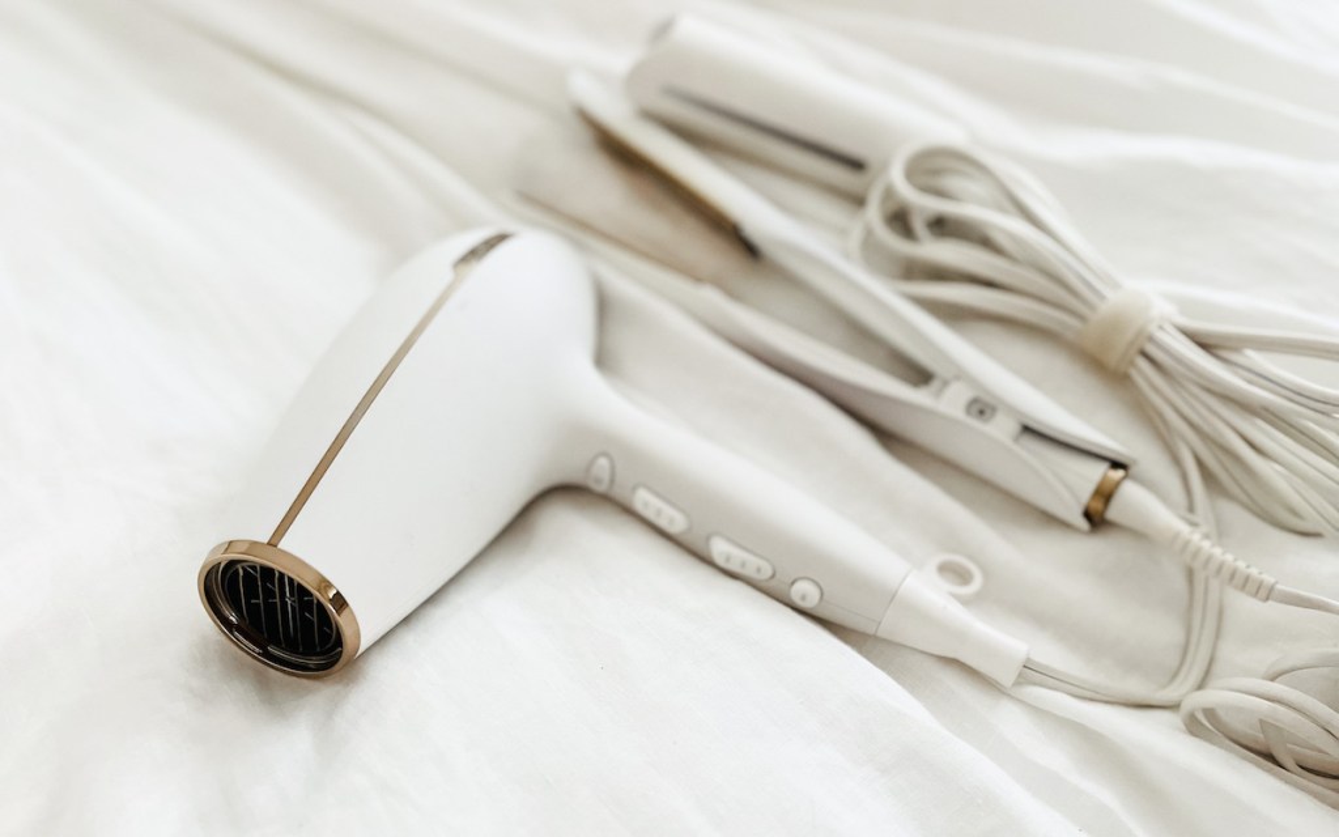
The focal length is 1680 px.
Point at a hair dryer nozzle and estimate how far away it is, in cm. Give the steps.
Pixel: (277, 608)
Edges: (207, 560), (352, 658)
Size in the image = √((352 - 207)² + (658 - 560)²) = 175 px
Real size ≈ 5.5 cm
Distance = focal length · real size / size in the image = 1680 · 5.5 / 175 = 52.8 cm
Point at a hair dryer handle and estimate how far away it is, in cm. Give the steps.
Pixel: (777, 538)
Edges: (589, 429), (1017, 670)
Size in the image = √((1017 - 589)² + (670 - 429)²) = 491 px
Real size ≈ 16.5 cm
Distance = focal length · real size / size in the image = 1680 · 16.5 / 491 = 56.5 cm
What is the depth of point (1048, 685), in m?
0.55
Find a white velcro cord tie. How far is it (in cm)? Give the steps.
Pixel: (1122, 327)
Edges: (1092, 356), (1159, 296)
Size in the image = √((1159 - 1092)² + (356 - 296)²) = 90 px
Real size ≈ 3.2 cm
Distance = focal length · real size / size in the image = 1680 · 3.2 / 90 = 59.7 cm
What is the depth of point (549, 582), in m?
0.56
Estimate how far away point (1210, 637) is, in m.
0.55
